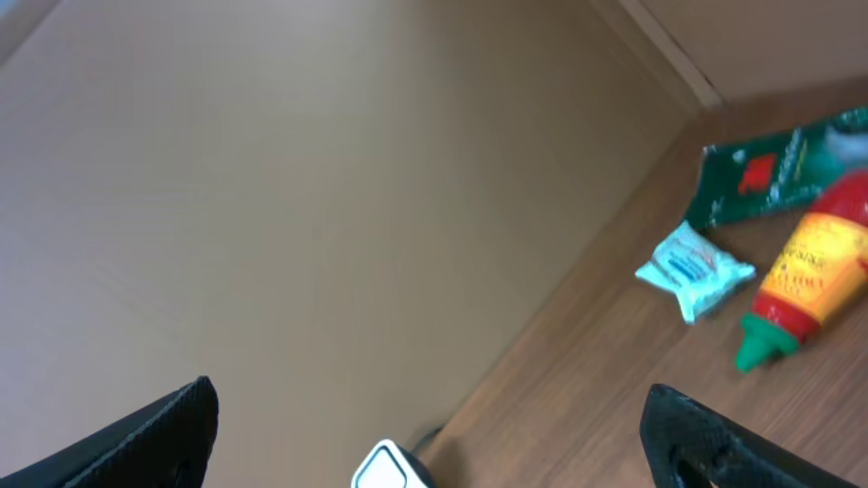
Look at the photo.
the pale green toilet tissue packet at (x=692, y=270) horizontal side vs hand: right
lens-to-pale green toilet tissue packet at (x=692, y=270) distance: 17.8 inches
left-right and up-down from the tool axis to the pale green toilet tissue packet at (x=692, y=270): 10.6 inches to the right; 5.6 inches down
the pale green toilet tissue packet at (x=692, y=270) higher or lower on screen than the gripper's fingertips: higher
